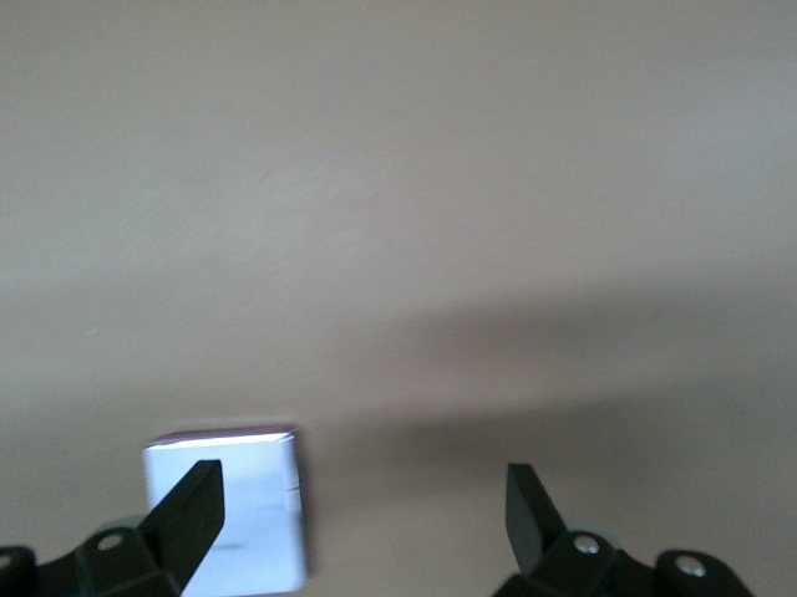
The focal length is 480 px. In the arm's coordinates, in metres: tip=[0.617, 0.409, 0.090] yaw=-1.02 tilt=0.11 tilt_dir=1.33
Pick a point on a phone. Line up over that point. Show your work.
Phone: at (255, 556)
Going straight down, the gripper lands at: (393, 406)
Offset right in the image ≈ -0.072 m
Offset up in the image ≈ -0.075 m
Image right, in the arm's axes = (cos(yaw), sin(yaw)) = (cos(-1.02), sin(-1.02)) = (0.523, -0.852)
Image up, in the arm's axes = (-sin(yaw), cos(yaw)) = (0.852, 0.523)
Move = offset right * image right + offset up * image up = -0.072 * (0.523, -0.852) + (-0.075) * (0.852, 0.523) = (-0.102, 0.022) m
Target = tip + move = (0.617, 0.409) + (-0.102, 0.022) = (0.515, 0.431) m
Distance to move = sqrt((-0.102)^2 + 0.022^2) = 0.104 m
Lined up already (within 0.02 m)? 0.104 >= 0.02, so no
